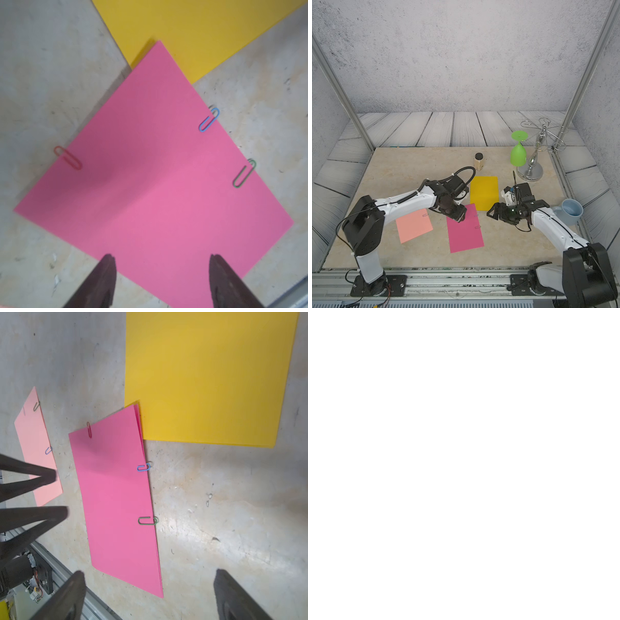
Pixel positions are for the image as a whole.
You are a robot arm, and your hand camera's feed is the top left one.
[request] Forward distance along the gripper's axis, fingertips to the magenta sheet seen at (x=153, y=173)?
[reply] 5.6 centimetres
